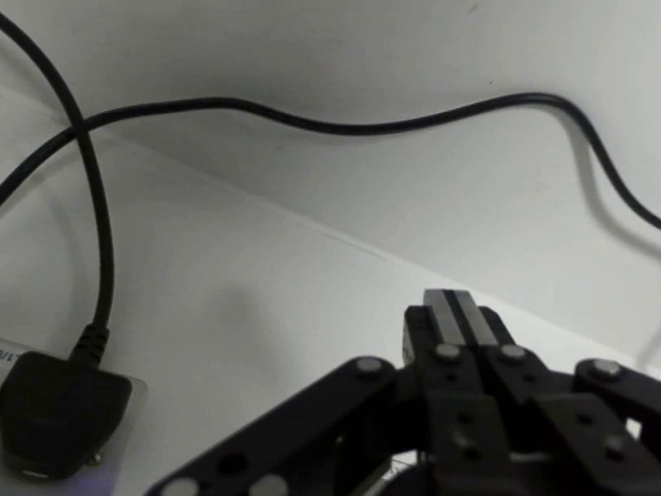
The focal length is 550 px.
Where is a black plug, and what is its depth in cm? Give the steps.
Pixel: (62, 399)
Opposite edges: (37, 353), (85, 463)
Size in pixels = sqrt((85 - 37)**2 + (463 - 353)**2) = 120 px
Actual size ~ 5.2 cm
Depth = focal length * actual size / size in pixels = 550 * 5.2 / 120 = 23.8 cm
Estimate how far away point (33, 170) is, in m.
0.290
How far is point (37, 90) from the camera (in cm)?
34.5
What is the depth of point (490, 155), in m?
0.359
